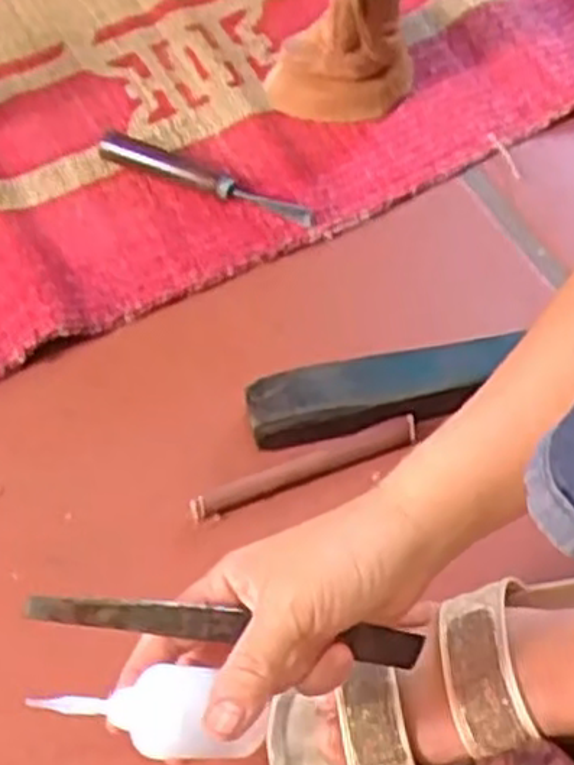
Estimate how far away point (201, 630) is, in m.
0.404
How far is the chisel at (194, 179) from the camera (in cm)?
69.9
